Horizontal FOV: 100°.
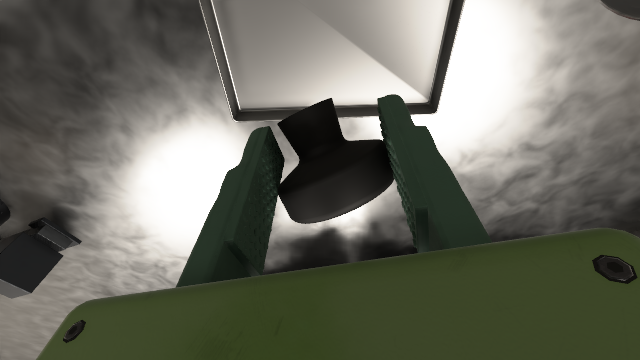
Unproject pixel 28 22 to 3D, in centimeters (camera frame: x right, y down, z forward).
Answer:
(-40.5, -21.9, 37.6)

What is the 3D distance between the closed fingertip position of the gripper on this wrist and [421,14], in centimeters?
31.4

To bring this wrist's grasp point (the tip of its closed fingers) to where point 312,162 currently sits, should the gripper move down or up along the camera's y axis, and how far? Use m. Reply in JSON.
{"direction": "down", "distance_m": 0.023}

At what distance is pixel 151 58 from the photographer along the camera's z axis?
0.404m

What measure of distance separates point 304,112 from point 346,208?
4.3cm

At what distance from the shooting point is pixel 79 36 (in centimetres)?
38.6

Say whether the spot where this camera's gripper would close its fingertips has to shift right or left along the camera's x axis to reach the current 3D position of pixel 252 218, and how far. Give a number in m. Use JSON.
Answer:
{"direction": "left", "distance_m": 0.028}

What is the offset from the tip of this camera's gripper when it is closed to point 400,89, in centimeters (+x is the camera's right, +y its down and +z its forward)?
(12.2, -11.1, 28.0)

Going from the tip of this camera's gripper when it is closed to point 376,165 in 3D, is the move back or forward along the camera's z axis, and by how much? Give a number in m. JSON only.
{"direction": "back", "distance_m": 0.034}

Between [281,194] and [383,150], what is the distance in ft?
0.157

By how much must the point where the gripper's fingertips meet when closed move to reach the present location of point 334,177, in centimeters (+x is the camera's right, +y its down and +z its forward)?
(0.2, 2.9, -4.0)

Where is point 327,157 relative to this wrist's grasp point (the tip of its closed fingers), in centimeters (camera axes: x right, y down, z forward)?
(-0.1, 2.1, -2.9)

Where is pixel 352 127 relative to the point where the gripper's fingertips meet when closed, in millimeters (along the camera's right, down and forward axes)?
(53, -61, 329)

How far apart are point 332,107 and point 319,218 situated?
4.9cm

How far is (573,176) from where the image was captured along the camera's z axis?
53.3cm

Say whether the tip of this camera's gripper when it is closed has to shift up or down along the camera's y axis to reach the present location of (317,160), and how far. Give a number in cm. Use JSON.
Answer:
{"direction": "down", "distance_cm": 2.2}

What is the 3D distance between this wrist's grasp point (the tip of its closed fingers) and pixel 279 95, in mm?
316

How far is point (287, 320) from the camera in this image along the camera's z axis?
4.5cm

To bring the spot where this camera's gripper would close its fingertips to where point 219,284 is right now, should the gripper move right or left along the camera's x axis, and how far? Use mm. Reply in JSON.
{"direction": "left", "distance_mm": 24}

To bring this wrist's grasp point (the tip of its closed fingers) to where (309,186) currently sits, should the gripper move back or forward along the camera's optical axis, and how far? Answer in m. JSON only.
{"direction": "back", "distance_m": 0.037}
